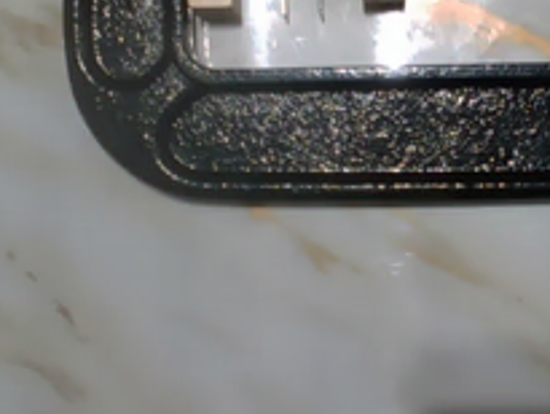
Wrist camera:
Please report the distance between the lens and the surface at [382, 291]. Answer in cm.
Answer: approx. 42.5 cm
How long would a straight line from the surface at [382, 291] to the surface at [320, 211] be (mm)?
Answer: approx. 36 mm
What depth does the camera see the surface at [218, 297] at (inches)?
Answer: approx. 17.0 in
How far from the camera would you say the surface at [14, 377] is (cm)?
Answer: approx. 44.0 cm
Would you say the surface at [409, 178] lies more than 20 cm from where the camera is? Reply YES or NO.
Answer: YES
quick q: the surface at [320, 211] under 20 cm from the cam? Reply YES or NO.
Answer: NO
